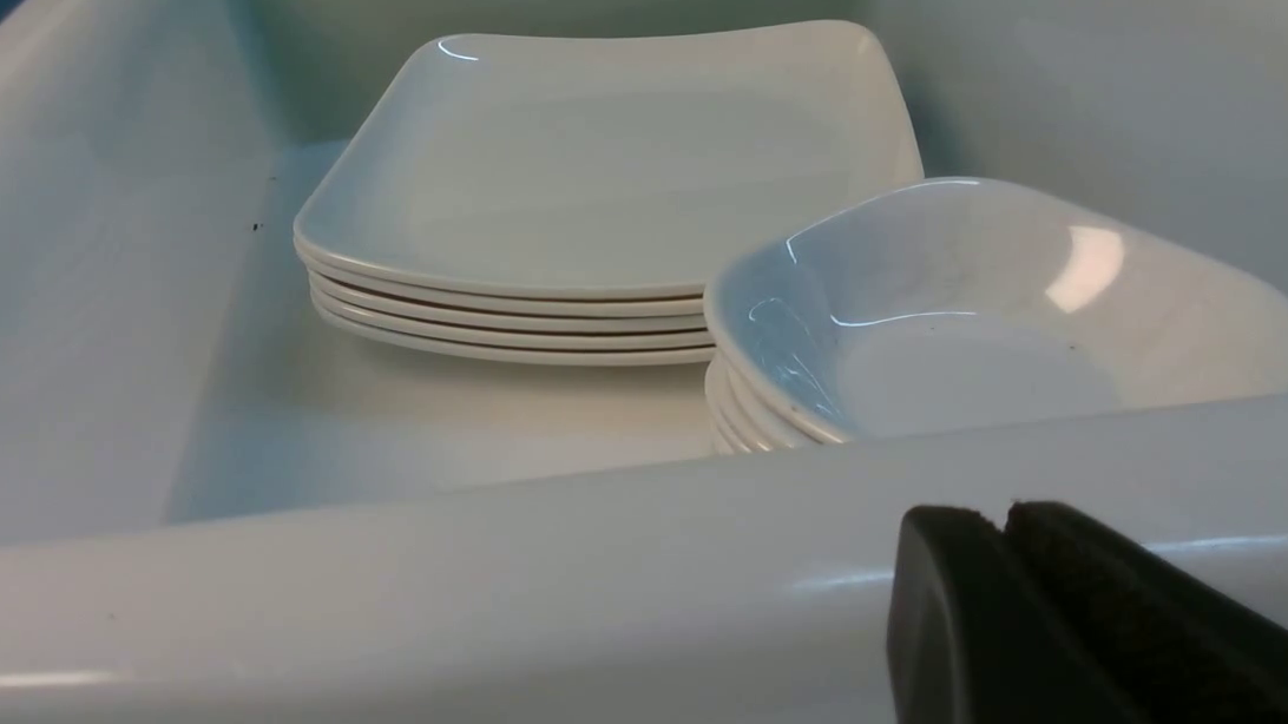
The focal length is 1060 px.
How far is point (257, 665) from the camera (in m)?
0.13
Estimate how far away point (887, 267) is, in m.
0.30
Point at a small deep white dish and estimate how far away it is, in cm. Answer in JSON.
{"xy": [961, 307], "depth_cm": 29.9}
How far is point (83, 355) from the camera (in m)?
0.33
